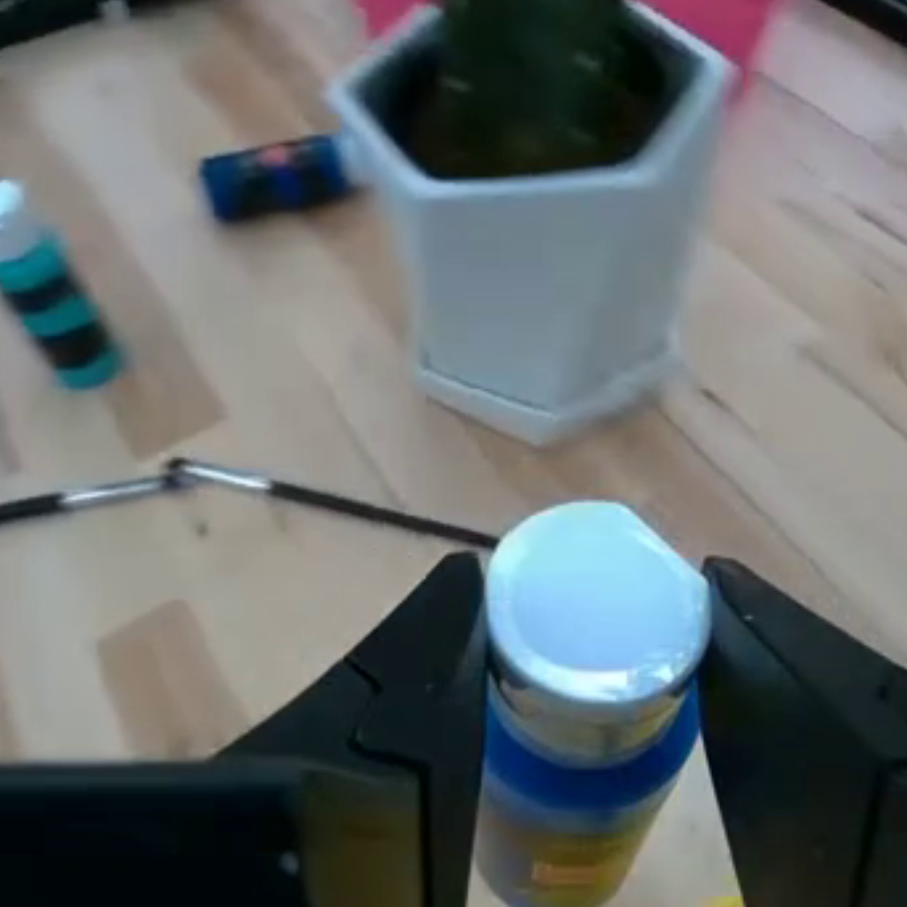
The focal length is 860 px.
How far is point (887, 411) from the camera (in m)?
0.390
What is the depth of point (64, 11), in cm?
61.1
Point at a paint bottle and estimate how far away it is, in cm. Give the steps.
Position in the image: (14, 244)
Edges: (9, 304), (67, 262)
Span in the image = √((67 - 9)² + (304 - 262)²) = 72 px
True span ≈ 3.0 cm
Depth = focal length · true span / span in the image = 860 · 3.0 / 72 = 35.8 cm
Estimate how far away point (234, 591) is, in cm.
34.8
